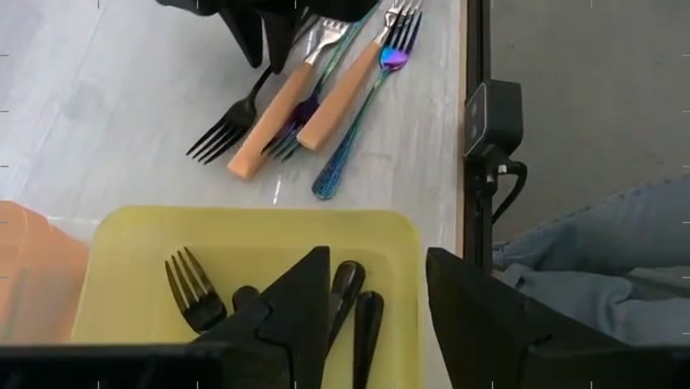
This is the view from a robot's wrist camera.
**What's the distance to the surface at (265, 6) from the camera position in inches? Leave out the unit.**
10.8

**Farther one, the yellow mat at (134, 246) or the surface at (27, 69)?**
surface at (27, 69)

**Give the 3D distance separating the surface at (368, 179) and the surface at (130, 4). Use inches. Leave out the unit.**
11.2

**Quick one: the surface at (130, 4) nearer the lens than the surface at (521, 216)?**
Yes.

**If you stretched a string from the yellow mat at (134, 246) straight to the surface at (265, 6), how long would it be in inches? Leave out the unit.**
7.3

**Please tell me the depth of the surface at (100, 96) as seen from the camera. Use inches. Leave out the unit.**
13.1

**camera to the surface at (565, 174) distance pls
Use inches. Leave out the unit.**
46.7

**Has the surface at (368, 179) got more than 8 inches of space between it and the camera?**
Yes.

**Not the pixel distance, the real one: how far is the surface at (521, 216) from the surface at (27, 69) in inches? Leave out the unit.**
45.0

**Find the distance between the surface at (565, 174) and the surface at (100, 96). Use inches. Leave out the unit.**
48.2

